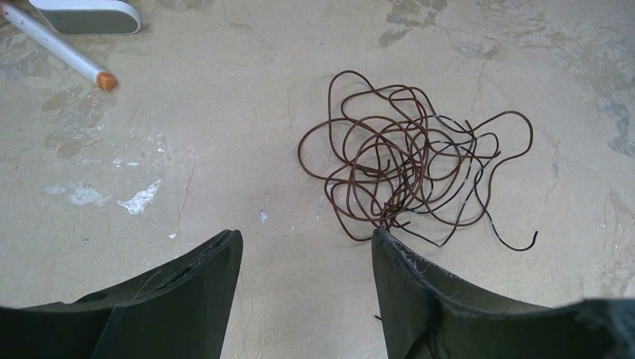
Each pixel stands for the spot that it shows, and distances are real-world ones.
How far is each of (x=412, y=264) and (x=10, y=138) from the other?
278 millimetres

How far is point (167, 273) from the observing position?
0.090m

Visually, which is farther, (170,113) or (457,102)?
(457,102)

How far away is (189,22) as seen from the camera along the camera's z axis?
0.263m

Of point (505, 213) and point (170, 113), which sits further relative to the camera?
point (505, 213)

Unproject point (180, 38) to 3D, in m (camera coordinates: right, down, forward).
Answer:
(-0.114, -0.117, 0.258)

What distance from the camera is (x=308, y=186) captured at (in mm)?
246

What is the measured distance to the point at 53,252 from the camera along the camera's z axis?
8.24 inches

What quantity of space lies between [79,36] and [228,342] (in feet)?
0.834

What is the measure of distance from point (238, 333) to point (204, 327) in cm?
13.0

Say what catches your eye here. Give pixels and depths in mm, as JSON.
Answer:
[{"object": "mottled table", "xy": [225, 149], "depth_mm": 243}]

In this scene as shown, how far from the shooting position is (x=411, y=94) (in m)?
0.279

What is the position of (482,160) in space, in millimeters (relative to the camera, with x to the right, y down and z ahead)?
(138, -19, 275)

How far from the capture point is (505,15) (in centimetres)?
31.7

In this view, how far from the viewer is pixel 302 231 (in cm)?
23.8

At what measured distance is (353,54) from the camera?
28.0cm

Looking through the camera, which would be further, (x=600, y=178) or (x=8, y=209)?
(x=600, y=178)

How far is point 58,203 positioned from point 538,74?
416 mm
